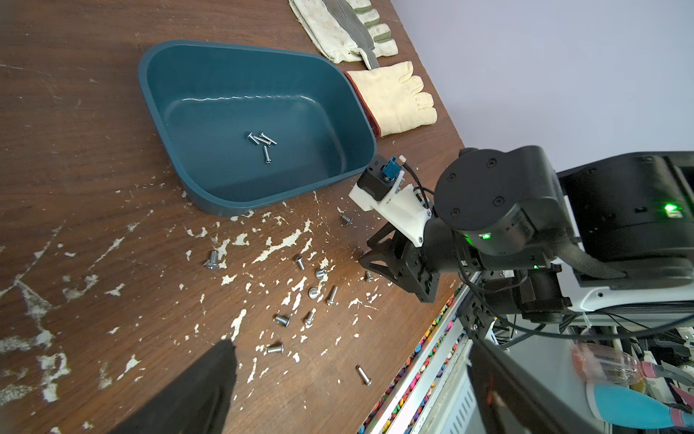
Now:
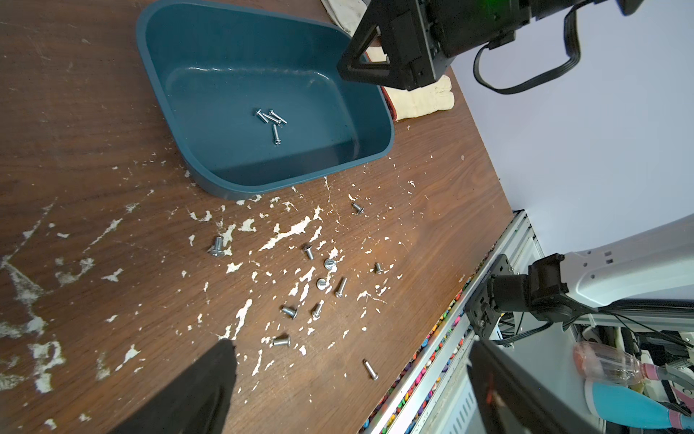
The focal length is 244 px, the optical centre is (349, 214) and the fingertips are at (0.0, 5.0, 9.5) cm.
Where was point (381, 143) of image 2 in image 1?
[365, 156]
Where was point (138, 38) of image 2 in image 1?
[140, 76]
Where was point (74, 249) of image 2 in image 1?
[80, 267]
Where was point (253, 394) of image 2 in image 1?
[248, 400]
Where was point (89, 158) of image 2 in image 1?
[94, 183]
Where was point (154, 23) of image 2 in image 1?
[154, 63]
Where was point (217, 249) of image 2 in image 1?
[213, 263]
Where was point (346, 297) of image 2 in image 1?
[338, 305]
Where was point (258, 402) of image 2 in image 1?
[254, 409]
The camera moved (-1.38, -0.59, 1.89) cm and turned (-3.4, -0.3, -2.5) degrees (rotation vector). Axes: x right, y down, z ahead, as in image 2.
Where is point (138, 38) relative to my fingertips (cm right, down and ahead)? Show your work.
In image 1: (140, 76)
Lens distortion: small, but non-square pixels can throw off triangulation
Depth ≈ 17.4 cm
Right of the camera ≈ -15.2 cm
Down from the camera ≈ -11.8 cm
From the fingertips = (right, down, depth) - fingertips = (-15.2, -11.8, 17.4) - (0.0, 5.0, 9.5) = (-15.2, -16.8, 7.9) cm
Would the fingertips close on that exact spot? no
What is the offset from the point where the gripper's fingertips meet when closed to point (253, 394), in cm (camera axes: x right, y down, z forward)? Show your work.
In image 1: (248, 400)
Lens distortion: small
Without the rotation = (248, 400) rotated by (3.4, 0.3, 2.5) degrees = (246, 373)
Parallax in y = 373 - 394 = -21 px
Pixels from centre = 373 - 214 = 159 px
Depth = (focal length * move down - pixels from centre * move ahead) / parallax = (244 * (-0.59) - 159 * 1.89) / (-21) = (-143.96 - 300.51) / (-21) = -444.47 / (-21) = 21.2 cm
Right of the camera ≈ -8.4 cm
Down from the camera ≈ 14.7 cm
From the fingertips = (right, down, depth) - fingertips = (-8.4, 14.7, 21.2) - (0.0, 5.0, 9.5) = (-8.4, 9.7, 11.7) cm
Would the fingertips close on that exact spot? no
